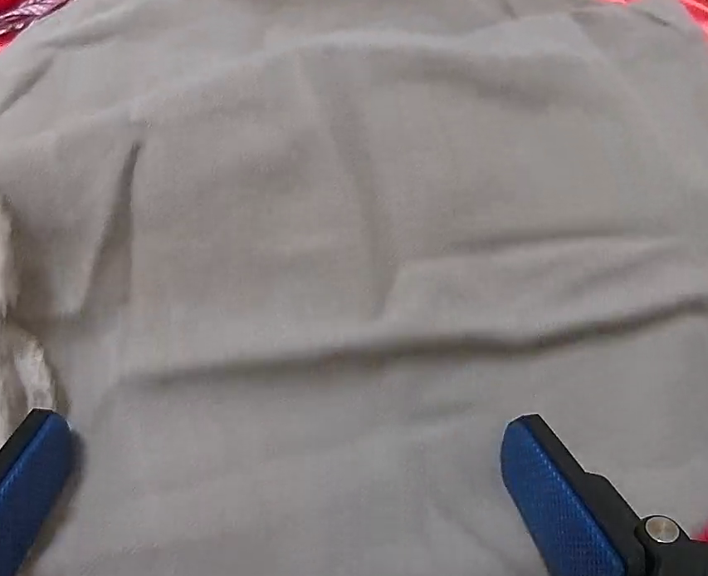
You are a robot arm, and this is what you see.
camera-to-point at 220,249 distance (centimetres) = 11.1
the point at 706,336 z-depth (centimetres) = 12.3
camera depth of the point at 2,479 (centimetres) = 6.8
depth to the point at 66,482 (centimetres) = 8.7
